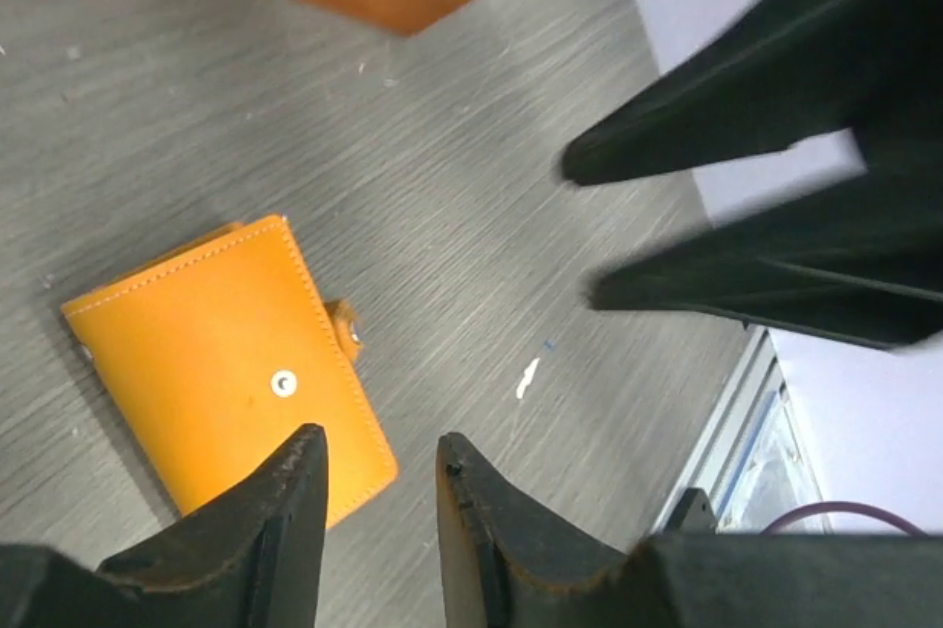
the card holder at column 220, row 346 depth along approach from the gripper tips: 5 centimeters
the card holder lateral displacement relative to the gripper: 5 centimeters left
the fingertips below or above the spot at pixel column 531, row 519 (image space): above
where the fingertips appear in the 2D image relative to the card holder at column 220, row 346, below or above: below
